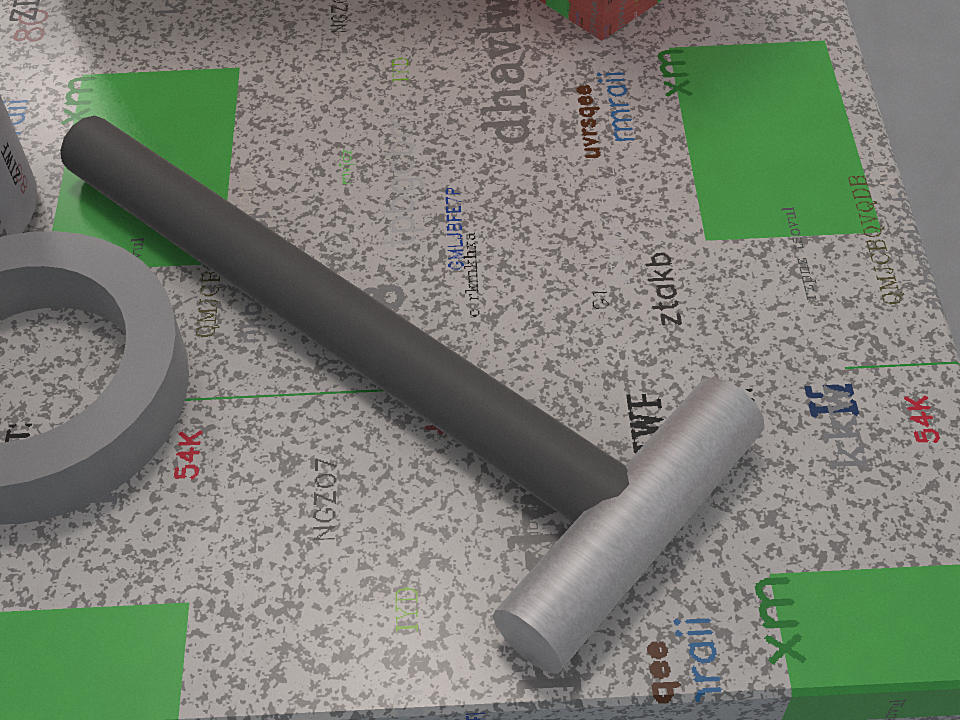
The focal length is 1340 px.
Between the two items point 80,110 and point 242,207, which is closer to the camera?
point 242,207

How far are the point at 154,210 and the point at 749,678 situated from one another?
0.273 metres

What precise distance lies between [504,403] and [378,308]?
0.061 meters

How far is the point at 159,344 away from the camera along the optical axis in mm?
460

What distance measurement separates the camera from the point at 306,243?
51.8cm

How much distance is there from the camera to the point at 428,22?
0.594 metres

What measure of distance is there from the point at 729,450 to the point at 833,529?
4.4 centimetres

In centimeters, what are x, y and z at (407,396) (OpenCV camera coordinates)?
(-2.5, 1.2, 45.4)

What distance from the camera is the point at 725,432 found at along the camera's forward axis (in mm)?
433

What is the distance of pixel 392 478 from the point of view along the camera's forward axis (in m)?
0.454

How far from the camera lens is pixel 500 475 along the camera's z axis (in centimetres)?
45.4

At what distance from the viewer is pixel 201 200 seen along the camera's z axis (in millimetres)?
498

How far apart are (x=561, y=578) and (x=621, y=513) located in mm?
29

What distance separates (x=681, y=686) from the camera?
407 mm

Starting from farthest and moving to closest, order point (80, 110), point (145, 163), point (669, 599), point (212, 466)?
point (80, 110), point (145, 163), point (212, 466), point (669, 599)

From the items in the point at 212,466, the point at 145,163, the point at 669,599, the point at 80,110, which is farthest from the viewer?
the point at 80,110

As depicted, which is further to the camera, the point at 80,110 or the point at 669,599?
the point at 80,110

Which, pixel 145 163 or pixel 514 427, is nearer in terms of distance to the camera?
pixel 514 427

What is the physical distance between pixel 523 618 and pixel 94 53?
13.35 inches

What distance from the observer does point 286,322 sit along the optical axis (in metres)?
0.485

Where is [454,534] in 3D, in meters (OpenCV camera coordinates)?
(-0.008, 0.058, 0.440)

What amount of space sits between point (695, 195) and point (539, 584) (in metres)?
0.196

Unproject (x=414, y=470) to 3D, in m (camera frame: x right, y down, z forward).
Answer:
(-0.022, 0.038, 0.455)
